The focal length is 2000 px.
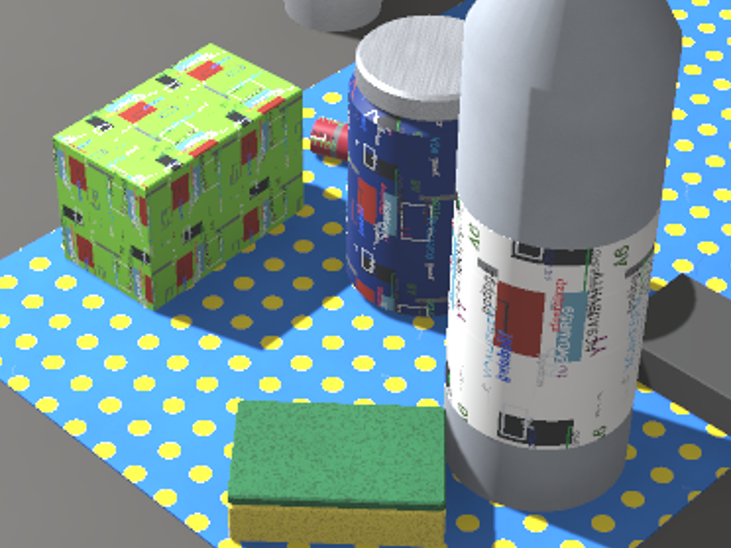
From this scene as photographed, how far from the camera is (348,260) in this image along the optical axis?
1.034m

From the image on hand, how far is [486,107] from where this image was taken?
79.9 cm

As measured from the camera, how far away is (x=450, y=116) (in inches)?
37.16

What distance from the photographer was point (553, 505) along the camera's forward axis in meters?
0.920

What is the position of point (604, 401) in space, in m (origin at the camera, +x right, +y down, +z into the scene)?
(0.106, 0.056, 0.888)

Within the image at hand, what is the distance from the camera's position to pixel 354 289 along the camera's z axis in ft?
3.419

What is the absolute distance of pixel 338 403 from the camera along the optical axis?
93.2 centimetres

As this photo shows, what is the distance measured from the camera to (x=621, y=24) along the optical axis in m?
0.771

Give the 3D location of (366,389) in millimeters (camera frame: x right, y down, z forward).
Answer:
(0, 57, 984)

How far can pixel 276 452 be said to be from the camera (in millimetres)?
906

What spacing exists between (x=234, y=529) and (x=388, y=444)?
0.079m
